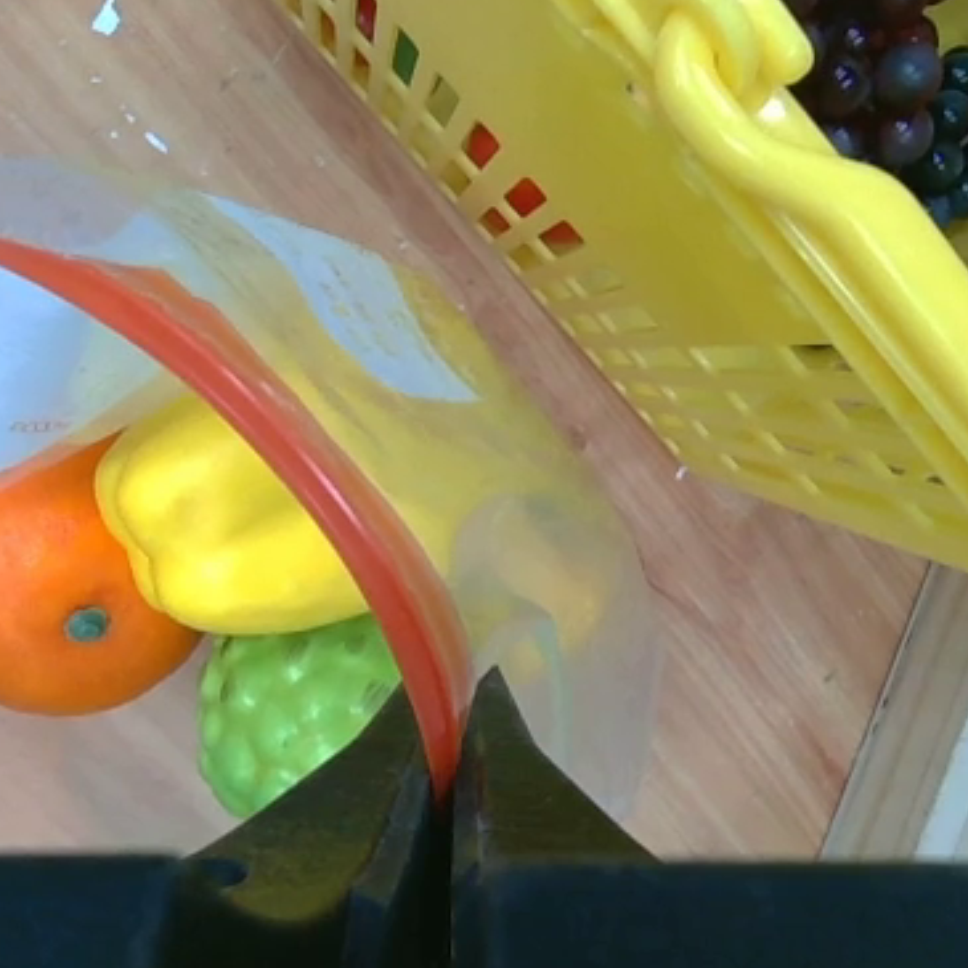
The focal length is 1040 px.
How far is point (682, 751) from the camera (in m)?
0.40
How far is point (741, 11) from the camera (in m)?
0.13
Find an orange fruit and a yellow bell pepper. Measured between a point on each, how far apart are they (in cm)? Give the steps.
Orange fruit: pixel (17, 576), depth ≈ 23.0 cm
Yellow bell pepper: pixel (224, 544), depth ≈ 21.5 cm
Difference in the image plane ≈ 5.1 cm
Depth difference = 23.0 − 21.5 = 1.5 cm
Total distance = √(difference in the image plane² + depth difference²) = √(5.1² + 1.5²) = 5.3 cm
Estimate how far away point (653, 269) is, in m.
0.24
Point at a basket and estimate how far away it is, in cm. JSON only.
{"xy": [836, 330], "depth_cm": 16.2}
